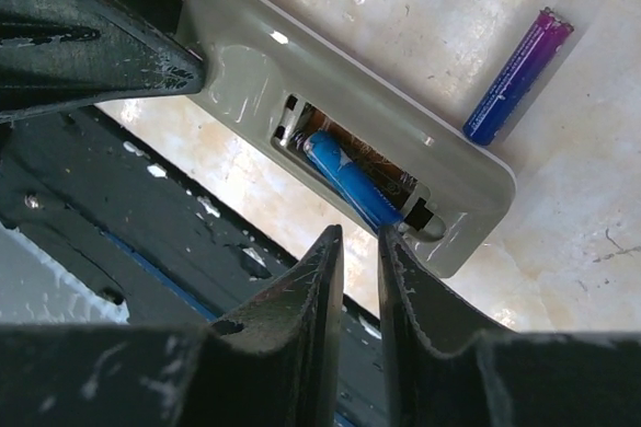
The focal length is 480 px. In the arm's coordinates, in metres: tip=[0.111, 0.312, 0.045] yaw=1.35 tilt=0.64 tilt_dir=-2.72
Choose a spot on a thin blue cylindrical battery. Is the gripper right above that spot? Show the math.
Thin blue cylindrical battery: pixel (549, 32)
Spot straight below the gripper: (369, 224)
Gap right in the picture ≈ 0.046 m
Gap up in the picture ≈ 0.061 m
Picture right, in the arm's axes = (cos(yaw), sin(yaw)) = (cos(1.35), sin(1.35)) = (0.219, 0.976)
Picture up, in the arm's axes = (-sin(yaw), cos(yaw)) = (-0.976, 0.219)
Move = gap right × picture right + gap up × picture up = 0.046 × (0.219, 0.976) + 0.061 × (-0.976, 0.219) = (-0.049, 0.058) m
Target = tip + move = (0.111, 0.312) + (-0.049, 0.058) = (0.062, 0.370) m
Length of the move = √((-0.049)² + 0.058²) = 0.076 m
Lined up (within 0.02 m)? 0.076 ≥ 0.02, so no
